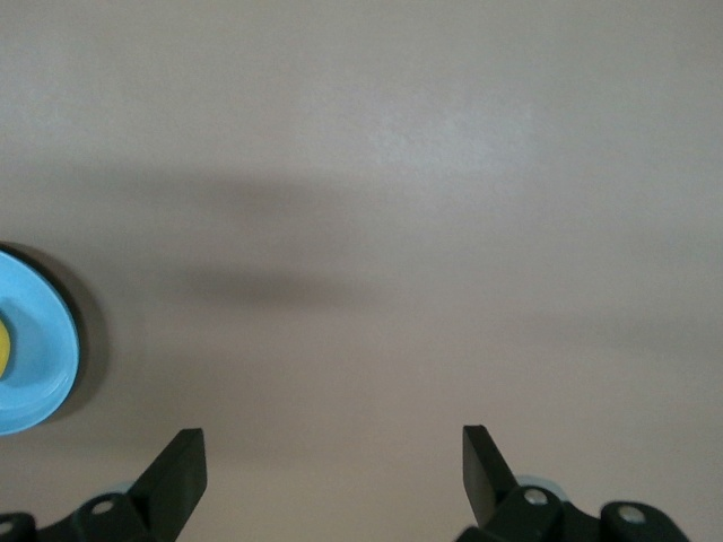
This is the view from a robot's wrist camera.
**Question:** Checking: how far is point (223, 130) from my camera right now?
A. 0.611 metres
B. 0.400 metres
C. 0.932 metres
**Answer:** B.

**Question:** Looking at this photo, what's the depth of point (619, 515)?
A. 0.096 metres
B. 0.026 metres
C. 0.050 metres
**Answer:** A.

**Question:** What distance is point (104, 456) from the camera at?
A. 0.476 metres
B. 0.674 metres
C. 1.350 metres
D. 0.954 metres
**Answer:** A.

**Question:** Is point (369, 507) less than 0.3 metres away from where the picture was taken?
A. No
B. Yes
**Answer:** A.

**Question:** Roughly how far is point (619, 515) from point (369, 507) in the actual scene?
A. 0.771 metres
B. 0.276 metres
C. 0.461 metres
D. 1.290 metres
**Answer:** C.

